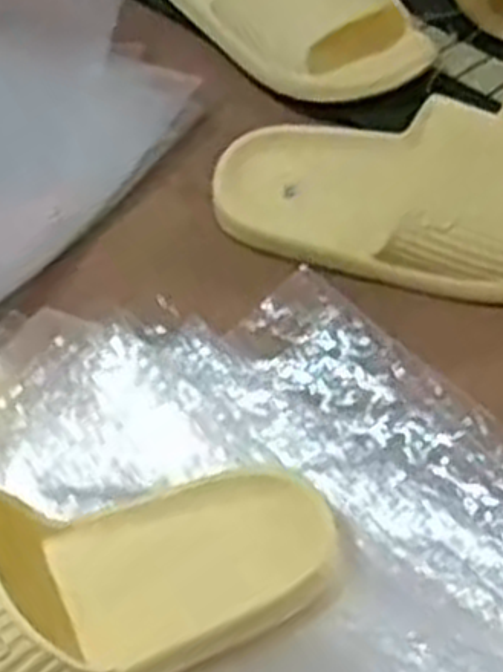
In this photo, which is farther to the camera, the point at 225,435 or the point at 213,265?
the point at 213,265

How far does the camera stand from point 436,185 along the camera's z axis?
707 mm

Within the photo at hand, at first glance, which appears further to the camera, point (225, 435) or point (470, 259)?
point (470, 259)

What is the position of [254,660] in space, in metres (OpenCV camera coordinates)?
(0.001, 0.138, 0.511)

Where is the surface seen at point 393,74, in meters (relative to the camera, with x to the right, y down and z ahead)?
(0.097, -0.178, 0.809)

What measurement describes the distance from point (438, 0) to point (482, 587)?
0.534 metres

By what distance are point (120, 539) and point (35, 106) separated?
0.344 m

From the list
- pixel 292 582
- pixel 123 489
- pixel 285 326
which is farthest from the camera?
pixel 285 326

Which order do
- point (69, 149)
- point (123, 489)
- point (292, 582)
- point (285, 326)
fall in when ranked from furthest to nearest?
point (69, 149) > point (285, 326) > point (123, 489) > point (292, 582)

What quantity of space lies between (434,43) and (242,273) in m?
0.221

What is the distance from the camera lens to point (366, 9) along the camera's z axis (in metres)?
0.823

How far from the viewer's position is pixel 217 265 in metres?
0.768

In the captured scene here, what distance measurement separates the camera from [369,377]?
602 mm

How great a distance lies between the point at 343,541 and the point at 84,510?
0.127 m

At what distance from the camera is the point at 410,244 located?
2.228ft

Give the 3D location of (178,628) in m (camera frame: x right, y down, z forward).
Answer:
(-0.031, 0.125, 0.516)

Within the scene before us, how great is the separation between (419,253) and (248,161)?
0.128m

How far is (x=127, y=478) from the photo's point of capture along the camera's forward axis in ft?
1.926

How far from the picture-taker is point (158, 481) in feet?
1.913

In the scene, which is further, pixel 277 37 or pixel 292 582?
pixel 277 37

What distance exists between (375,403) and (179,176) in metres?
0.270

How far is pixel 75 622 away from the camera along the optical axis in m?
0.522

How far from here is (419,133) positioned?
2.313 feet
